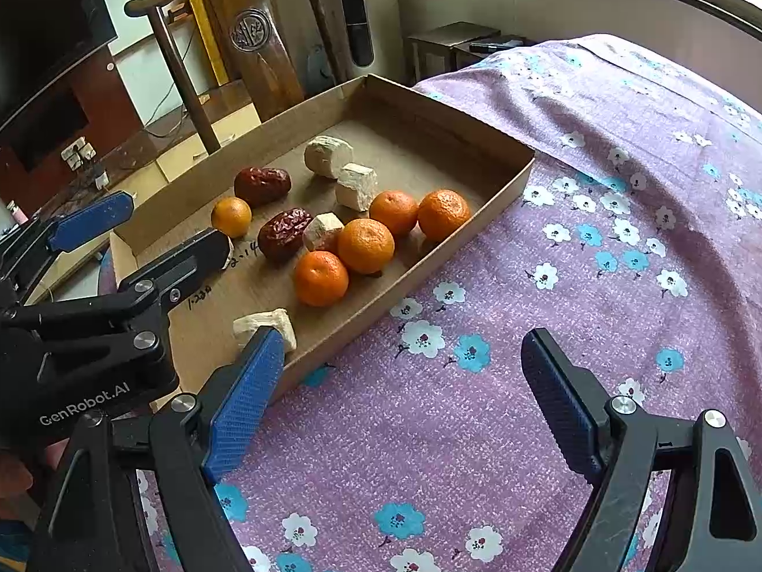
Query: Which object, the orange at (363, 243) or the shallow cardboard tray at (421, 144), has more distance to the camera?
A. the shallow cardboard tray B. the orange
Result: A. the shallow cardboard tray
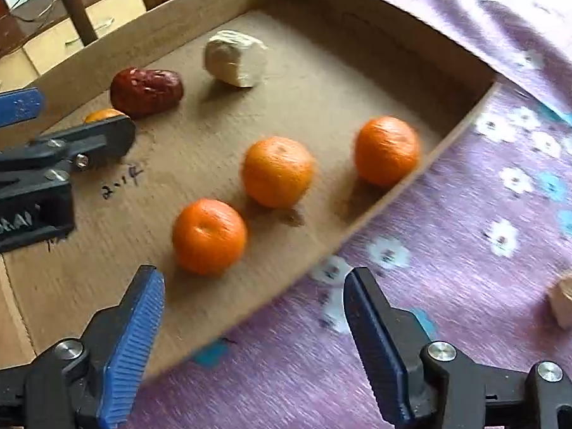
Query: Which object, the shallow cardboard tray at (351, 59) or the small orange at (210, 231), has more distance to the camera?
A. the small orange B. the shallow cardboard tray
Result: B. the shallow cardboard tray
